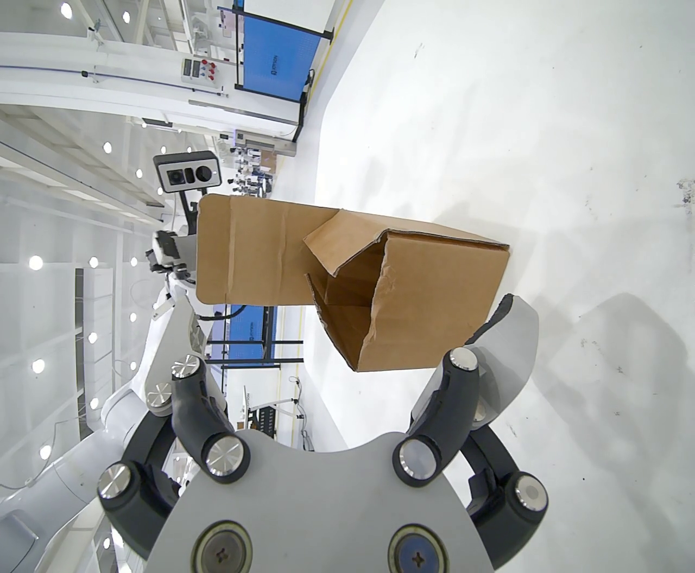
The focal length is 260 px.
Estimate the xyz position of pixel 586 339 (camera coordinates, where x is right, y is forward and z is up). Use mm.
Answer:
(117, 106, -24)

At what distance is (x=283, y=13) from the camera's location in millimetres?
2528

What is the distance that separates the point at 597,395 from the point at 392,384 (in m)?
0.181

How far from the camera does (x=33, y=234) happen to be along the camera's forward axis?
3.333 meters

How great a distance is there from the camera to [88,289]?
4.166 metres

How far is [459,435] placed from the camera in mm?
64

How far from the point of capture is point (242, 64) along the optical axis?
3.157 m

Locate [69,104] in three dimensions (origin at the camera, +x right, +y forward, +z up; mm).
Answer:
(-3277, 3163, 2376)

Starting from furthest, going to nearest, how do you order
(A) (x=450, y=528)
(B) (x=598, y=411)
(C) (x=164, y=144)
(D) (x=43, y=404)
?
(C) (x=164, y=144) > (D) (x=43, y=404) > (B) (x=598, y=411) > (A) (x=450, y=528)

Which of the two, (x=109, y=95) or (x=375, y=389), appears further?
(x=109, y=95)

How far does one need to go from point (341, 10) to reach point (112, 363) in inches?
237.58

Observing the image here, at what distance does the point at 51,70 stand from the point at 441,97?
5136mm

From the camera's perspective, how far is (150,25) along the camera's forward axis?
3.731 meters

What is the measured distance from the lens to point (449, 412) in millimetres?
66

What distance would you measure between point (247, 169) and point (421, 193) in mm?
4968

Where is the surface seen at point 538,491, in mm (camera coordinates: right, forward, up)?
(58, 63, -55)

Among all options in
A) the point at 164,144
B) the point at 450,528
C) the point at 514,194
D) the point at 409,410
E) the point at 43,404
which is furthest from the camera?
the point at 164,144

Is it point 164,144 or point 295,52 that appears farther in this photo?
point 164,144

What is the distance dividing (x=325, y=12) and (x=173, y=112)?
235.4 centimetres

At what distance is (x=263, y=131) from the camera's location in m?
3.864

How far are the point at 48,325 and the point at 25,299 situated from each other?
50.0 cm

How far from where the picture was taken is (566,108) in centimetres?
11.3

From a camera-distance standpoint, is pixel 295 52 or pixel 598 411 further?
pixel 295 52
